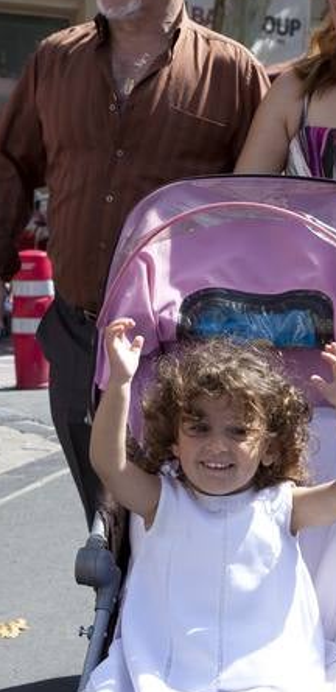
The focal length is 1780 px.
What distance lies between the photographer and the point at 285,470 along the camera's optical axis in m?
3.44

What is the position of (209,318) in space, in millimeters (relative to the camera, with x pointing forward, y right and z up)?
(3746, 86, 58)

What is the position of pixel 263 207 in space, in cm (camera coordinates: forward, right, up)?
(365, 19, 28)

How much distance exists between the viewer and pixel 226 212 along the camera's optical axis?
12.2ft

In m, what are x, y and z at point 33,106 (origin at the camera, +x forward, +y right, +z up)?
(4.74, -0.35, 0.62)

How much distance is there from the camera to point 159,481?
348cm

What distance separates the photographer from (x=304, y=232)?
12.2 feet

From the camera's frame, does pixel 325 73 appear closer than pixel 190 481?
No

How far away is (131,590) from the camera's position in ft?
11.2

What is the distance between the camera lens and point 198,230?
377 centimetres

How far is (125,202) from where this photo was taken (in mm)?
4431

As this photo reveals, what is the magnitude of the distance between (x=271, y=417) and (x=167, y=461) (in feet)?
0.82

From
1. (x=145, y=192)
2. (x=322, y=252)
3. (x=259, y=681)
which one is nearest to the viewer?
(x=259, y=681)

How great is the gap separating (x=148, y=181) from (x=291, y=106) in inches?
17.6

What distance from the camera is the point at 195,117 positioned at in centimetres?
443

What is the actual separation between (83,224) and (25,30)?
20.8 meters

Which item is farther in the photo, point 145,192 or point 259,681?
point 145,192

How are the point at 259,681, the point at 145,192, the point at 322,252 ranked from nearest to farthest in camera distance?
the point at 259,681, the point at 322,252, the point at 145,192

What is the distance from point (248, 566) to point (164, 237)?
0.79 m

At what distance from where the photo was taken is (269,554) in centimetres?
334

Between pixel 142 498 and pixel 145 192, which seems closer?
pixel 142 498

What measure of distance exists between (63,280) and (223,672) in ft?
5.37

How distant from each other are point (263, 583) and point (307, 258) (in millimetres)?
755
